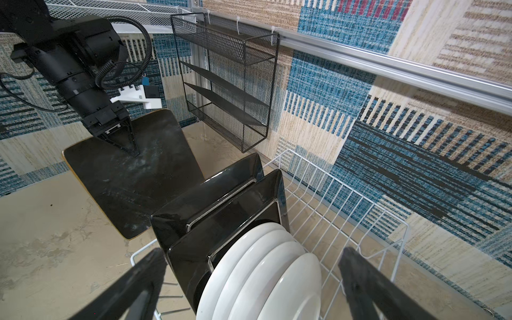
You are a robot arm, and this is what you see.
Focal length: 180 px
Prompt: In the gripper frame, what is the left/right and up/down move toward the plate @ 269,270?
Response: right by 23mm, then down by 145mm

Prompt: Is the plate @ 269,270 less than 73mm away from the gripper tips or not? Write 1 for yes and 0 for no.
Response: 0

